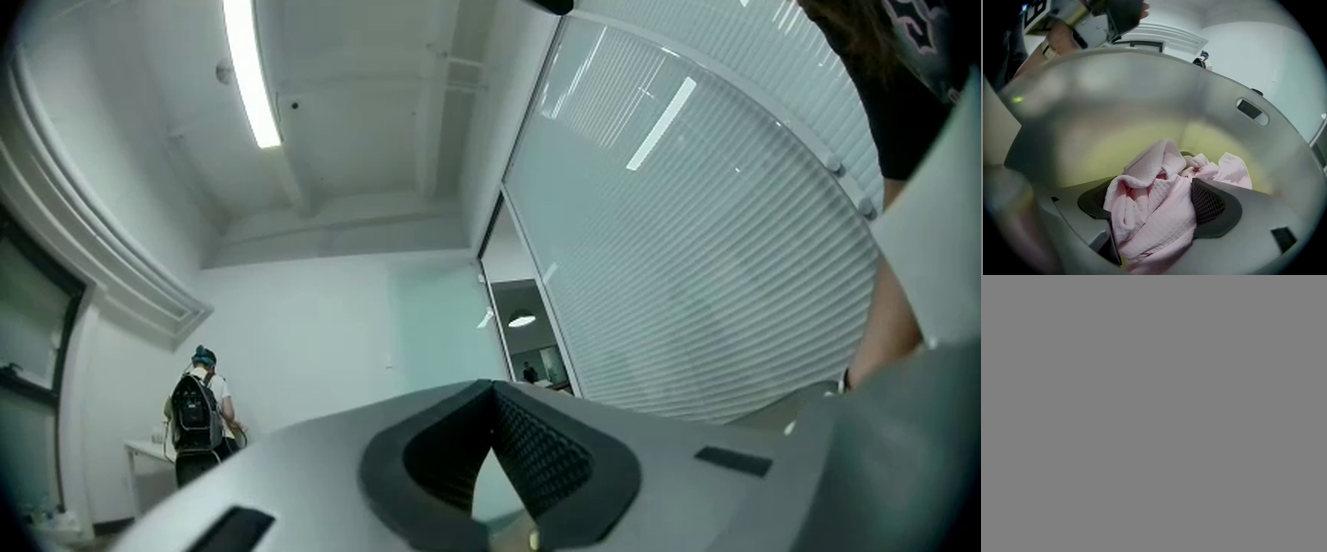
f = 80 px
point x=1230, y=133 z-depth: 0.43 meters
